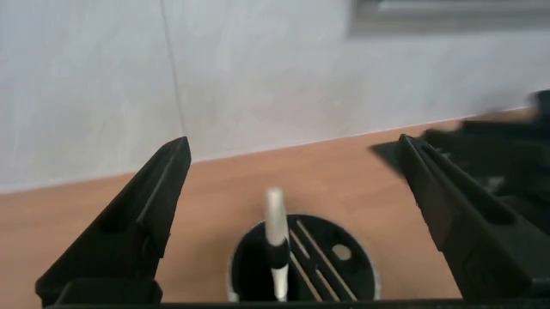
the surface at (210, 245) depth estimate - 53.7 cm
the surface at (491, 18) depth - 86.9 cm
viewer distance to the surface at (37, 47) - 53.5 cm
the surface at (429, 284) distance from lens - 49.9 cm
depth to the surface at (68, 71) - 57.5 cm
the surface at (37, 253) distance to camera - 49.4 cm
